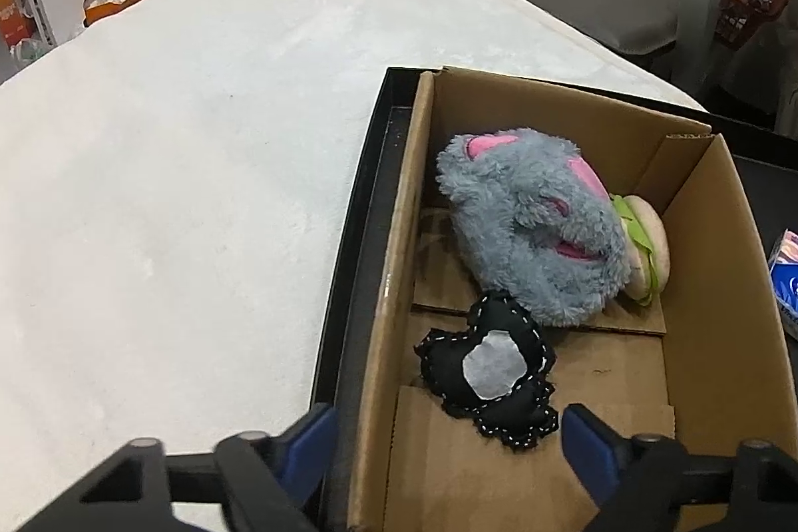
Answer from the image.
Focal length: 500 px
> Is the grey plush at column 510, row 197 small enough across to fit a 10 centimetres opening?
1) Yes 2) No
1
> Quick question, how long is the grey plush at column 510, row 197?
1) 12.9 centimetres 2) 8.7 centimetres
2
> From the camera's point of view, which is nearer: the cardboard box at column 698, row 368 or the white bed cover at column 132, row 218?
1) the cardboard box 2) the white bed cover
1
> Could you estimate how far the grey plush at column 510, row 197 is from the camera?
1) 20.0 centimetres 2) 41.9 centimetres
1
